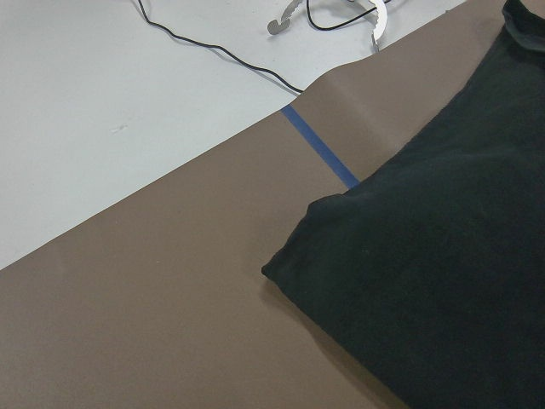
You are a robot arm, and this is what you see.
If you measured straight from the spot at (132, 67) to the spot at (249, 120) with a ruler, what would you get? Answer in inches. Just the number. 8.6
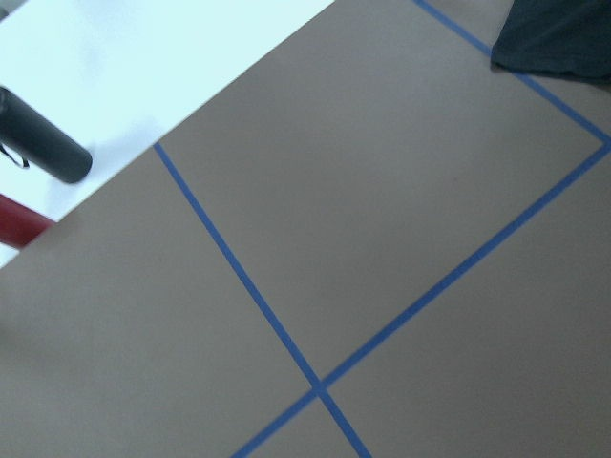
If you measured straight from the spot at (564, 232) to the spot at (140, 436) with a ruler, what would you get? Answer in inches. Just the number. 19.7
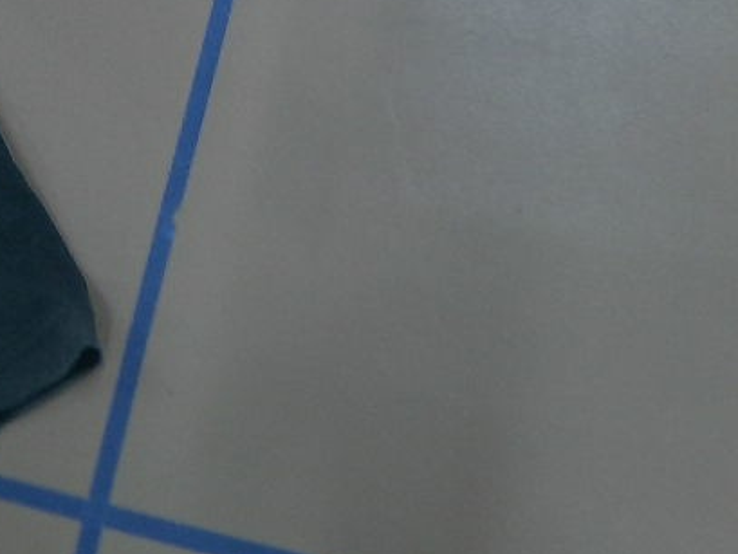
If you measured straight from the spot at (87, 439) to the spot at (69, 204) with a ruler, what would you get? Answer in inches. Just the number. 4.3
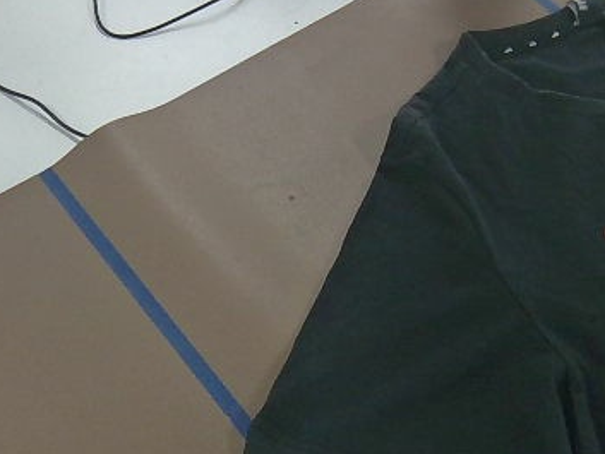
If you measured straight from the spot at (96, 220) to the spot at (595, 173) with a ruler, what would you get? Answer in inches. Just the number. 13.2
